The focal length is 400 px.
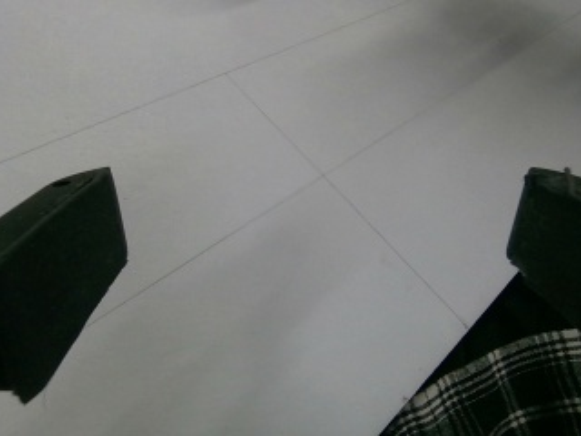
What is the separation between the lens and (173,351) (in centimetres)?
16.1

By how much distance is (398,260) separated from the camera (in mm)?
205

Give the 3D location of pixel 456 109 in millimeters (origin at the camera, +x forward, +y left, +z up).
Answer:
(273, -116, 75)

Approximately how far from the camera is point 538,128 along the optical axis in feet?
0.926

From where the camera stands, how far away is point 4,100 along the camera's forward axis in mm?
204

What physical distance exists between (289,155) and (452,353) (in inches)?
5.23

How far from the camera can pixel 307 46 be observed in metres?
0.276

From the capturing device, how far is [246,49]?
0.262 meters

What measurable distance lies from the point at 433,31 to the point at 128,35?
0.230m

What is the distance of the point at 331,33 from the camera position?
11.38 inches

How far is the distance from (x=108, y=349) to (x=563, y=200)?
0.160m

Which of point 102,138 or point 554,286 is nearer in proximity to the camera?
point 554,286

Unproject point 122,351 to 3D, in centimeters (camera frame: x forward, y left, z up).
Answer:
(15.8, 6.7, -5.4)

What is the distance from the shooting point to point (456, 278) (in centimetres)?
20.7

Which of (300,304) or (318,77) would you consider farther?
(318,77)

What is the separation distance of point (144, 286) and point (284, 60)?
6.85 inches

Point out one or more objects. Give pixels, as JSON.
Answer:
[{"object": "plaid sleeve", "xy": [521, 389]}]
